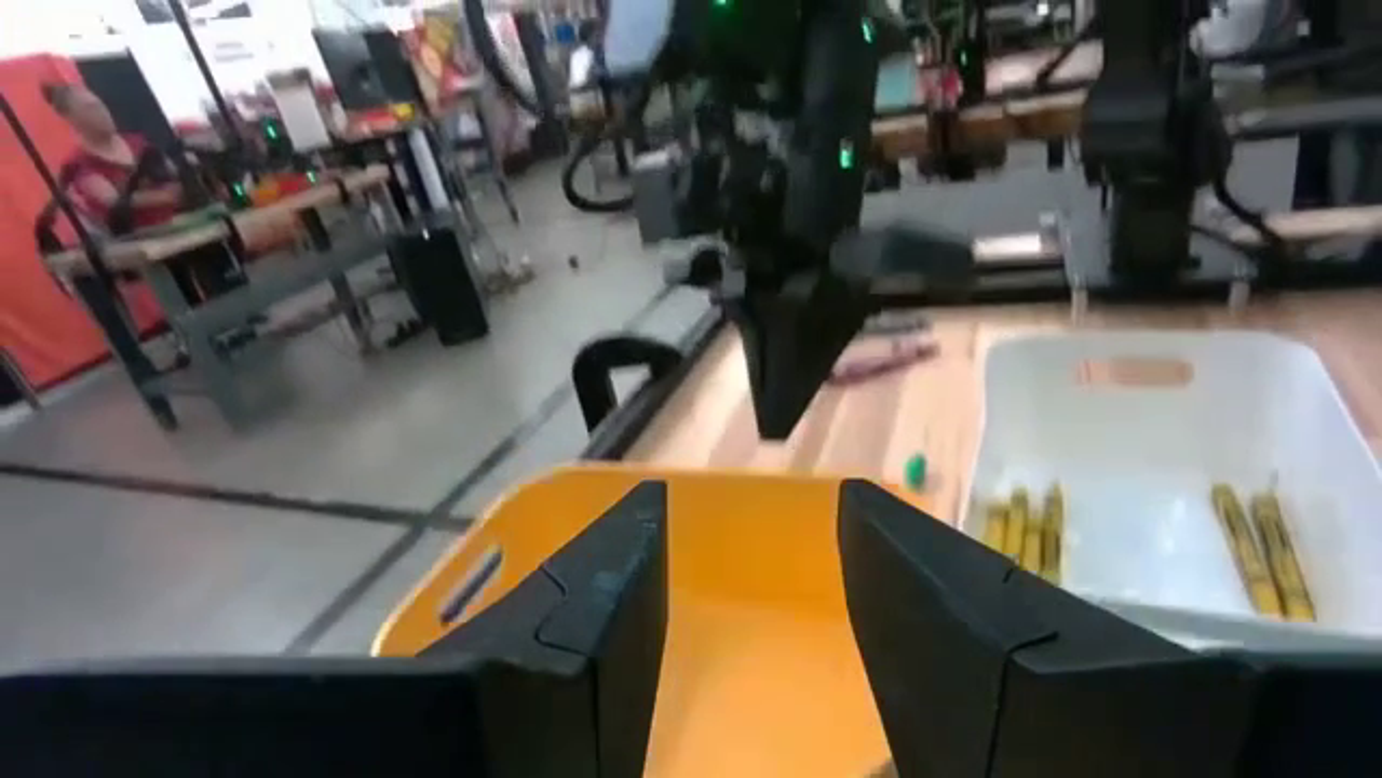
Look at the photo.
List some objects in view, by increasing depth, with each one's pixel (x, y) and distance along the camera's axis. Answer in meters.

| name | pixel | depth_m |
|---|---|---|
| yellow marker | [1259, 586] | 0.294 |
| yellow marker | [1279, 552] | 0.307 |
| orange plastic bin | [763, 673] | 0.313 |
| yellow marker | [1054, 502] | 0.365 |
| white plastic bin | [1136, 428] | 0.367 |
| yellow marker | [1020, 504] | 0.369 |
| wooden workbench | [931, 407] | 0.487 |
| wooden workbench | [134, 253] | 2.601 |
| black computer tower | [435, 266] | 3.449 |

